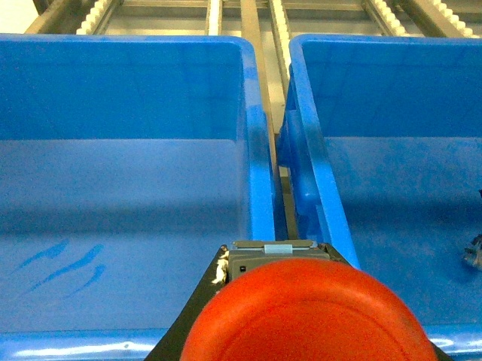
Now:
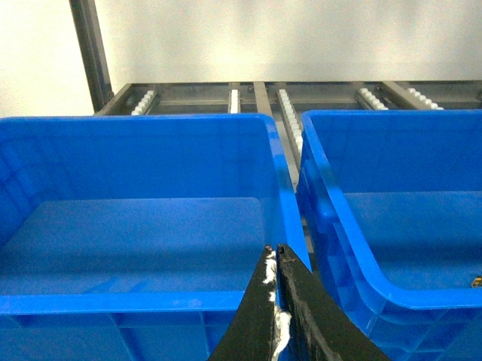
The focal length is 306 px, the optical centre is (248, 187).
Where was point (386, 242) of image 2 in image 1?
[376, 199]
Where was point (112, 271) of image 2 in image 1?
[63, 232]
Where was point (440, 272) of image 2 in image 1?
[429, 236]
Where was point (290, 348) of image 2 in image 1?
on the gripper
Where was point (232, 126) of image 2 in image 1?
[199, 54]
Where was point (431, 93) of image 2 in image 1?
[452, 1]
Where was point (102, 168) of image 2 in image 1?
[39, 104]
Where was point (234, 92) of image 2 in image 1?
out of view
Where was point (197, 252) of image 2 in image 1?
[161, 208]
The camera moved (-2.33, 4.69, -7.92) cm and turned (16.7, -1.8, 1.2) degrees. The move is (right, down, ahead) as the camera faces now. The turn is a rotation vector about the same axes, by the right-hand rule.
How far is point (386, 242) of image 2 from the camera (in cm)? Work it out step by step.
Same point in image 1: (376, 199)
Lens distortion: small
Without the rotation = (376, 199) rotated by (-16.7, 1.8, -1.2) degrees = (396, 290)
Disparity in y = 290 - 242 = 48 px
Pixels from centre = 290 - 187 = 103 px
Depth = (focal length * move down - pixels from centre * move ahead) / disparity = (306 * 4.69 - 103 * (-7.92)) / 48 = (1435.14 - (-815.76)) / 48 = 2250.9 / 48 = 46.9 cm
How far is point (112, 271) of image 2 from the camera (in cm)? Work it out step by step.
Same point in image 1: (63, 232)
Lens distortion: small
Without the rotation = (63, 232) rotated by (-16.7, 1.8, -1.2) degrees = (62, 332)
Disparity in y = 332 - 271 = 61 px
Pixels from centre = 332 - 187 = 145 px
Depth = (focal length * move down - pixels from centre * move ahead) / disparity = (306 * 4.69 - 145 * (-7.92)) / 61 = (1435.14 - (-1148.4)) / 61 = 2583.54 / 61 = 42.4 cm
